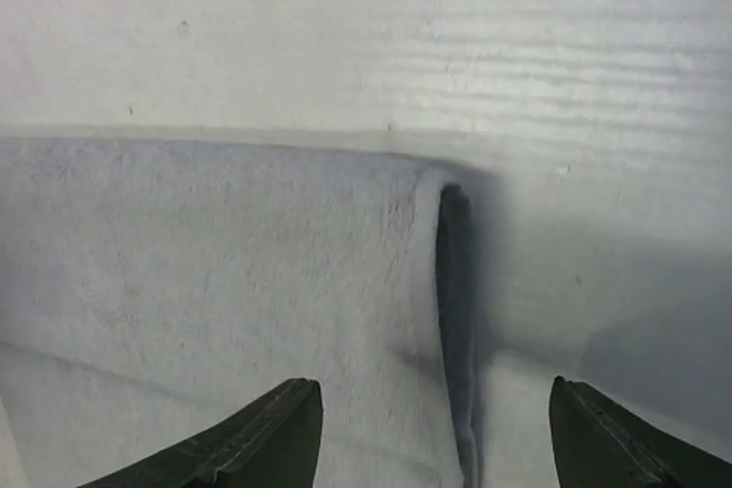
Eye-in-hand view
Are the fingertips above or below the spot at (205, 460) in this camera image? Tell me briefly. The fingertips appear above the spot at (205, 460) in the camera image.
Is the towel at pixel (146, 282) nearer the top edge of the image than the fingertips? Yes.
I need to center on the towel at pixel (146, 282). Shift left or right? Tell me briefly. I'm going with left.
